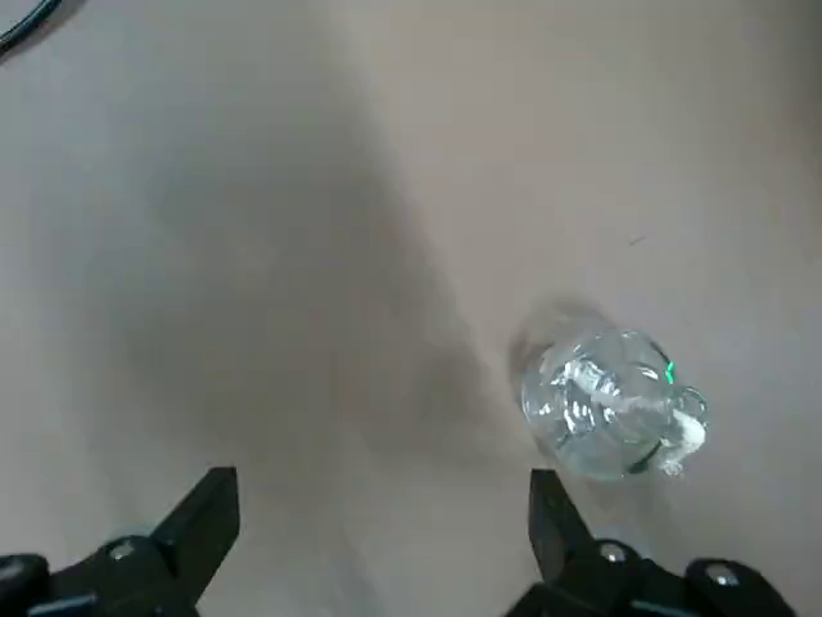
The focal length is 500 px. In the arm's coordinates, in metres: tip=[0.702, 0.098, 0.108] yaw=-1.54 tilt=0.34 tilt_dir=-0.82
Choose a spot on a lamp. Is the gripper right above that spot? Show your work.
Lamp: at (615, 409)
Going straight down, the gripper lands at: (348, 433)
Offset right in the image: about 0.127 m
Offset up in the image: about 0.013 m
Image right, in the arm's axes = (cos(yaw), sin(yaw)) = (cos(-1.54), sin(-1.54)) = (0.031, -1.000)
Image up, in the arm's axes = (-sin(yaw), cos(yaw)) = (1.000, 0.031)
Move = offset right * image right + offset up * image up = 0.127 * (0.031, -1.000) + 0.013 * (1.000, 0.031) = (0.017, -0.127) m
Goal = tip + move = (0.702, 0.098) + (0.017, -0.127) = (0.719, -0.029) m
Length of the move = sqrt(0.017^2 + (-0.127)^2) = 0.128 m
Lined up (within 0.02 m)? 0.128 >= 0.02, so no
